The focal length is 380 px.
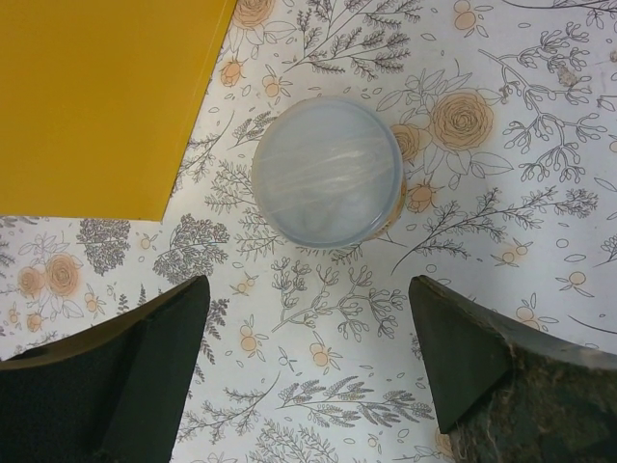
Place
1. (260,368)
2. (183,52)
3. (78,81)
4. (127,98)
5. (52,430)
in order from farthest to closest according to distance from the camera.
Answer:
(260,368), (183,52), (127,98), (78,81), (52,430)

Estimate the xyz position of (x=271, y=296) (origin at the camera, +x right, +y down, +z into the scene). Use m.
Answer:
(-0.030, 0.046, 0.284)

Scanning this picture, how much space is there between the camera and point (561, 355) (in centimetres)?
7.1

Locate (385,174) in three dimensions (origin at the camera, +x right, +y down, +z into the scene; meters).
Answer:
(0.034, -0.029, 0.175)

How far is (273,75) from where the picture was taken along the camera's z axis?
11.09 inches

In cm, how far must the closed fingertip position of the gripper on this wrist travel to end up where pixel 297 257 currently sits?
12.9

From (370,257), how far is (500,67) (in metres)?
0.148

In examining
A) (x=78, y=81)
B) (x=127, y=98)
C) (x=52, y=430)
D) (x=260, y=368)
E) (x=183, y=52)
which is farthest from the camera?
(x=260, y=368)

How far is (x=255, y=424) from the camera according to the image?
11.38 inches

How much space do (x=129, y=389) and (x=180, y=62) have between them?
0.790 ft

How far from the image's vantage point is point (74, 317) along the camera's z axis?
339mm

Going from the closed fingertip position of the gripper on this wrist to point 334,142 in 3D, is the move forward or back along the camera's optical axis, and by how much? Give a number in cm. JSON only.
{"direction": "forward", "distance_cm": 3.1}

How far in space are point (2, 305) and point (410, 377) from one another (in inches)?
15.21

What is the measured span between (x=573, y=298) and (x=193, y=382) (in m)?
0.279

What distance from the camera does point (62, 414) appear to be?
6.2cm

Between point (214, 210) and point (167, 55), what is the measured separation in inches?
4.44

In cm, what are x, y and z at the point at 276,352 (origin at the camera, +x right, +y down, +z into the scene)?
(-2.7, 8.8, 28.4)

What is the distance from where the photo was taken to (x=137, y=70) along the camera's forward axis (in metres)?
0.231

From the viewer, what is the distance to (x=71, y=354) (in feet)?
0.238

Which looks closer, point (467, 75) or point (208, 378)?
point (467, 75)

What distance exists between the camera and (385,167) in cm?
17.5

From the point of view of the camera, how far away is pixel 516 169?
0.775 ft

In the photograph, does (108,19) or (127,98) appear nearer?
(108,19)

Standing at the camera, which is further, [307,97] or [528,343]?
[307,97]

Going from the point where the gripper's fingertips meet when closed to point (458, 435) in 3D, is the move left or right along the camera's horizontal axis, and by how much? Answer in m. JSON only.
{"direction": "right", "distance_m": 0.041}

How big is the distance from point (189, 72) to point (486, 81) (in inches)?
8.06

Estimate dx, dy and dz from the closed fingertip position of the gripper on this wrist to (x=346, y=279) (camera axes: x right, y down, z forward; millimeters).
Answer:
(25, 12, 118)
